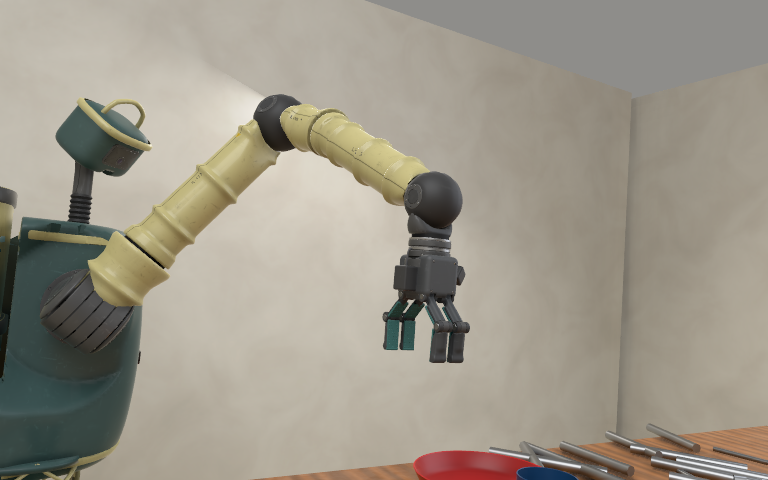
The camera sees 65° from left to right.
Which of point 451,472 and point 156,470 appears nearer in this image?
point 451,472

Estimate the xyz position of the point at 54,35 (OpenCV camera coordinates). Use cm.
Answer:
(-126.7, -78.6, 230.4)

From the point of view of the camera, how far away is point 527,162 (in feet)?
11.65

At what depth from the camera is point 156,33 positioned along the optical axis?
98.26 inches

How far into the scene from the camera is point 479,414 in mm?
3321

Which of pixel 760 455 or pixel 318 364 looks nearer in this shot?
pixel 760 455

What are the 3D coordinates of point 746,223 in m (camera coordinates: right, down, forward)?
(2.065, -0.094, 3.415)

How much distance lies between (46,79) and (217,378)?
4.500 ft

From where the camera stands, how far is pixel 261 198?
2711mm

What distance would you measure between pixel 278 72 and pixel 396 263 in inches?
42.99

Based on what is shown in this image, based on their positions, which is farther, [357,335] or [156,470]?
[357,335]

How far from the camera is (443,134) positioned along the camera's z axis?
324.0 cm

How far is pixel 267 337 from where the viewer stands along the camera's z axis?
8.890ft

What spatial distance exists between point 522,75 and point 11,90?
8.536 feet

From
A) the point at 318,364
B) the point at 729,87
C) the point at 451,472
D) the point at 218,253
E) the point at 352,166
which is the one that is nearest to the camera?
the point at 352,166

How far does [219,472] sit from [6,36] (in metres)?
1.92

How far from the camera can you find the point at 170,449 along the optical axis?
2485 millimetres

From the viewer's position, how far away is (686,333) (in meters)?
3.66

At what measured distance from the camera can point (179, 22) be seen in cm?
254.4

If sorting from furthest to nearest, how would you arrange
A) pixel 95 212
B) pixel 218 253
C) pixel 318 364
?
pixel 318 364
pixel 218 253
pixel 95 212

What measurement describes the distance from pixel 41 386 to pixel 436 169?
2355 millimetres

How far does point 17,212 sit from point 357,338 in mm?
1541

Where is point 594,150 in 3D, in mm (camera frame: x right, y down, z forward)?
(1353, -575, 3852)
